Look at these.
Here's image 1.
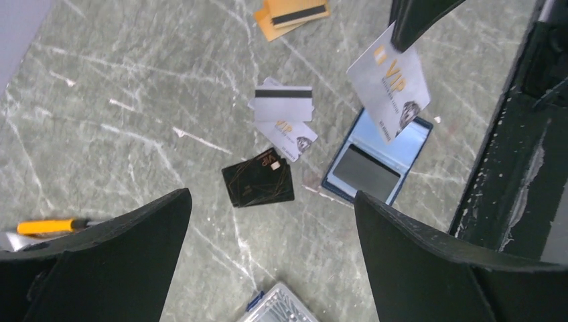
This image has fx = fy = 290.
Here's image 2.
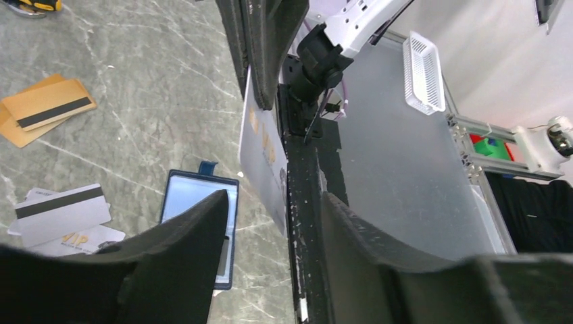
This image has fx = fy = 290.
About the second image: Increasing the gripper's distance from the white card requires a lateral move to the right.
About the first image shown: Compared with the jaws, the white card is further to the right in the image.
